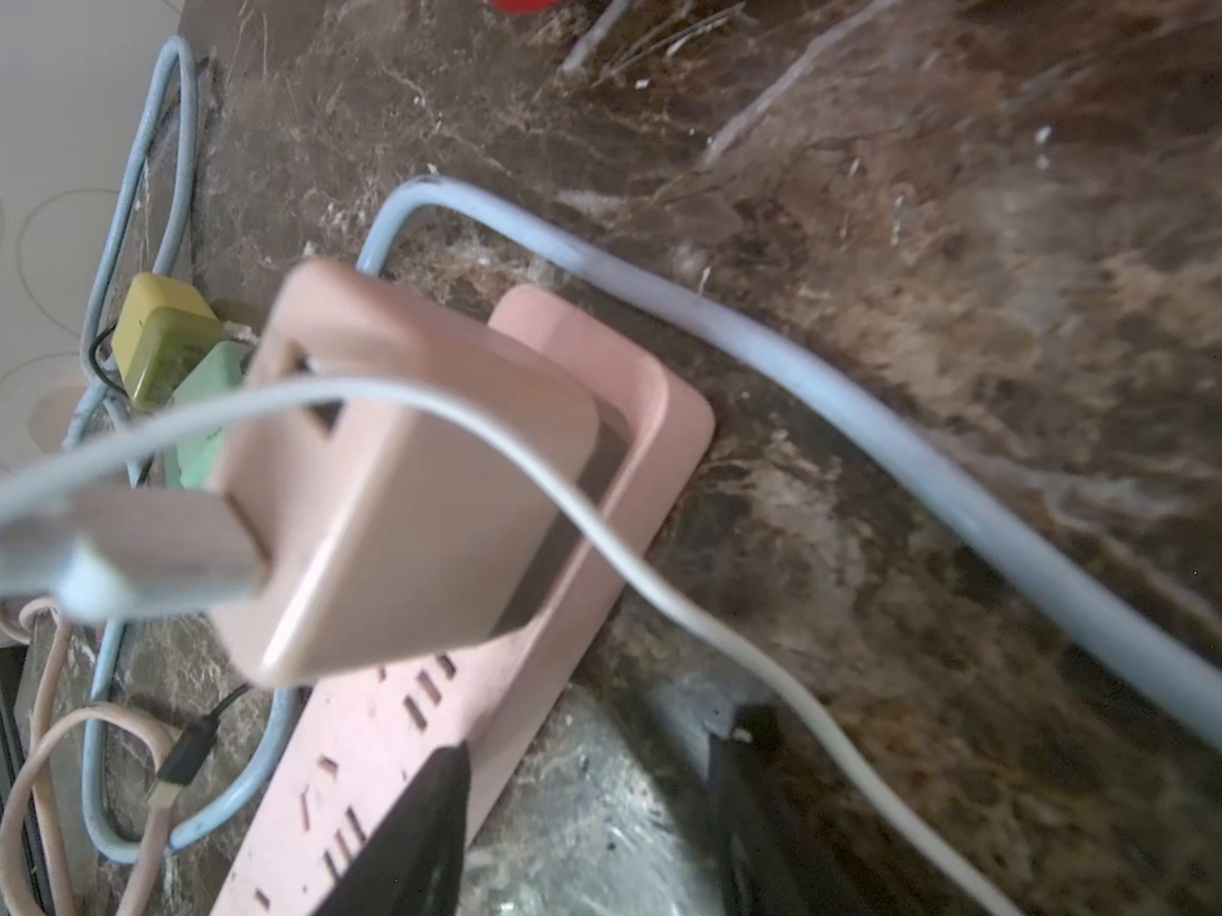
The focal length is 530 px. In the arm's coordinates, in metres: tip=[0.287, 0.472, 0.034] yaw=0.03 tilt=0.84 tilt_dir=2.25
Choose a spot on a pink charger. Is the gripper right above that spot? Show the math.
Pink charger: pixel (407, 505)
Where the gripper would land: (638, 745)
Error right in the image ≈ 0.006 m (as if seen from straight overhead; perspective puts the point's pixel left of the landing spot)
Error up in the image ≈ 0.040 m
Image right, in the arm's axes = (cos(yaw), sin(yaw)) = (cos(0.03), sin(0.03)) = (1.000, 0.030)
Image up, in the arm's axes = (-sin(yaw), cos(yaw)) = (-0.030, 1.000)
Move = error right · image right + error up · image up = 0.006 · (1.000, 0.030) + 0.040 · (-0.030, 1.000) = (0.005, 0.040) m
Goal = tip + move = (0.287, 0.472) + (0.005, 0.040) = (0.292, 0.512) m
Length of the move = √(0.005² + 0.040²) = 0.040 m
Lined up (within 0.02 m)? 0.040 ≥ 0.02, so no
